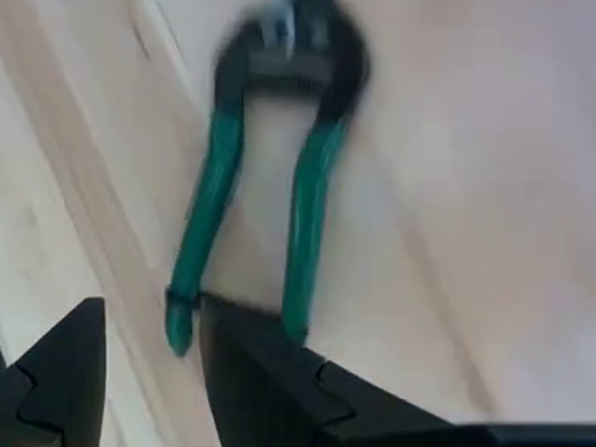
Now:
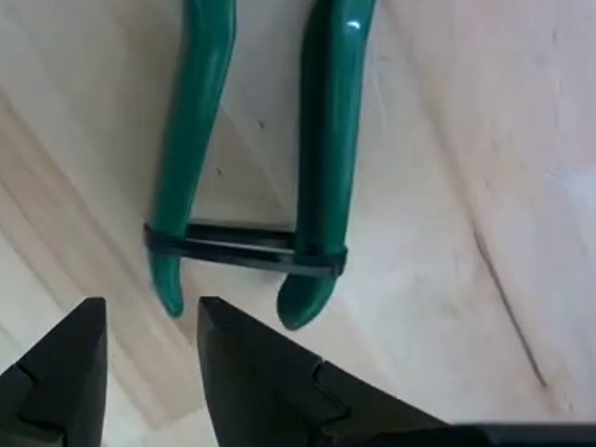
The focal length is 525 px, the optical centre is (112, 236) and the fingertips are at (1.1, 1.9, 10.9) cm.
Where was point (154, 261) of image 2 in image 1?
[168, 314]
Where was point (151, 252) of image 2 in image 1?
[168, 304]
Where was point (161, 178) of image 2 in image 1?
[184, 253]
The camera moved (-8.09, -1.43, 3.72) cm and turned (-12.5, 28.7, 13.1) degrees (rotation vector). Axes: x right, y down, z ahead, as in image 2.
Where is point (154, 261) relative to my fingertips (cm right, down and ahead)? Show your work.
Same point in image 1: (168, 314)
Lens distortion: small
Corrected for the turn = (168, 314) rotated by (12.5, -28.7, -13.1) degrees = (-101, 215)
Parallax in x = -101 - 154 = -255 px
Pixels from centre = -101 - 112 = -213 px
Depth = (focal length · move right - pixels from centre · move ahead) / parallax = (525 · (-8.09) - (-213) · 3.72) / (-255) = (-4247.25 - (-792.36)) / (-255) = -3454.89 / (-255) = 13.5 cm
Right of the camera = (x - centre x) · depth / focal length = (154 - 112) · 13.5 / 525 = 1.1 cm
Down from the camera = (y - centre y) · depth / focal length = (261 - 236) · 13.5 / 525 = 0.6 cm
Offset = (right, down, depth) - fingertips = (1.1, 0.6, 13.5) - (1.1, 1.9, 10.9) = (0.0, -1.3, 2.6) cm
Between the fingers? no
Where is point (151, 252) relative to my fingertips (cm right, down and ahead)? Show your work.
Same point in image 1: (168, 304)
Lens distortion: small
Corrected for the turn = (168, 304) rotated by (12.5, -28.7, -13.1) degrees = (-103, 205)
Parallax in x = -103 - 151 = -254 px
Pixels from centre = -103 - 112 = -215 px
Depth = (focal length · move right - pixels from centre · move ahead) / parallax = (525 · (-8.09) - (-215) · 3.72) / (-254) = (-4247.25 - (-799.8)) / (-254) = -3447.45 / (-254) = 13.6 cm
Right of the camera = (x - centre x) · depth / focal length = (151 - 112) · 13.6 / 525 = 1.0 cm
Down from the camera = (y - centre y) · depth / focal length = (252 - 236) · 13.6 / 525 = 0.4 cm
Offset = (right, down, depth) - fingertips = (1.0, 0.4, 13.6) - (1.1, 1.9, 10.9) = (-0.1, -1.5, 2.7) cm
Between the fingers? no
